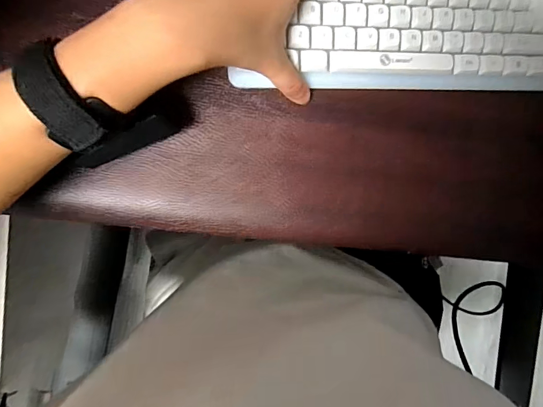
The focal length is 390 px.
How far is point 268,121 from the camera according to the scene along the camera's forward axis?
1.052ft

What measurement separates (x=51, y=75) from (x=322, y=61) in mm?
187

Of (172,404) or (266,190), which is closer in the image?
(172,404)

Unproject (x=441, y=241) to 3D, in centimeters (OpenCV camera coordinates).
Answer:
(16.6, 3.6, 36.5)

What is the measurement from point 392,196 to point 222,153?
15.9cm

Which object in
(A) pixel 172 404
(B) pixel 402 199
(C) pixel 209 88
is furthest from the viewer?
(B) pixel 402 199

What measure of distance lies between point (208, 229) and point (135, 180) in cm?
6.9

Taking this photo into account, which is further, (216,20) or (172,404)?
(216,20)

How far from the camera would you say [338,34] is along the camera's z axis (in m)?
0.298

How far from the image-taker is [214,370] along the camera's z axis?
0.726 ft

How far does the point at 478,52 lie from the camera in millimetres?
307

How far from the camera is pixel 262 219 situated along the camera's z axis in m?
0.330

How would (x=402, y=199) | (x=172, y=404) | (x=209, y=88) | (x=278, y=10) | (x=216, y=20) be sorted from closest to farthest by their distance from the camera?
1. (x=172, y=404)
2. (x=216, y=20)
3. (x=278, y=10)
4. (x=209, y=88)
5. (x=402, y=199)

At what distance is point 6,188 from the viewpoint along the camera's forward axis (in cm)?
23.8

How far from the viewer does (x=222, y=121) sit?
1.044 feet

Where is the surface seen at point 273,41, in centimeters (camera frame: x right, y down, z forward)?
(0.2, -11.3, 26.1)

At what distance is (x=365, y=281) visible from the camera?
0.366 metres

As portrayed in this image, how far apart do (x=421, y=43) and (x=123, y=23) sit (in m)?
0.226

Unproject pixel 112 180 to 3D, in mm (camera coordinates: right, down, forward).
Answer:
(-124, -20, 319)

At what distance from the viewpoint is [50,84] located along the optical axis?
20.7 cm

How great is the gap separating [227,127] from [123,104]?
0.104m

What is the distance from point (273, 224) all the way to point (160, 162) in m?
0.104

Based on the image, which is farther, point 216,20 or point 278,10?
point 278,10
